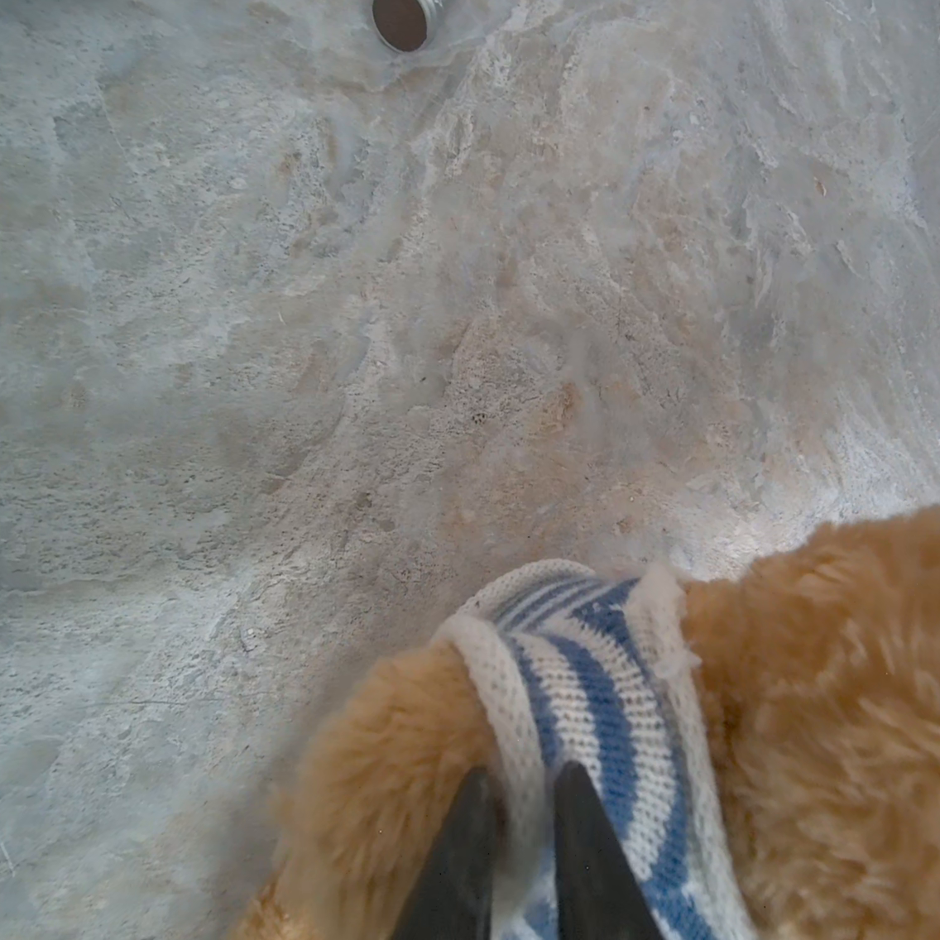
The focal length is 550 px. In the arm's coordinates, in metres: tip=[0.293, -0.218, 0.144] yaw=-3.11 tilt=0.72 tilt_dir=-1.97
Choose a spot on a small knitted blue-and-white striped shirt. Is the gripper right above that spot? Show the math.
Small knitted blue-and-white striped shirt: pixel (575, 652)
Spot straight below the gripper: (518, 796)
Gap right in the picture ≈ 0.012 m
Gap up in the picture ≈ 0.022 m
Picture right, in the arm's axes = (cos(yaw), sin(yaw)) = (cos(-3.11), sin(-3.11)) = (-1.000, -0.032)
Picture up, in the arm's axes = (-sin(yaw), cos(yaw)) = (0.032, -1.000)
Move = gap right × picture right + gap up × picture up = 0.012 × (-1.000, -0.032) + 0.022 × (0.032, -1.000) = (-0.011, -0.022) m
Target = tip + move = (0.293, -0.218) + (-0.011, -0.022) = (0.282, -0.240) m
Distance to move = √((-0.011)² + (-0.022)²) = 0.025 m
Lined up (within 0.02 m)? 0.025 ≥ 0.02, so no
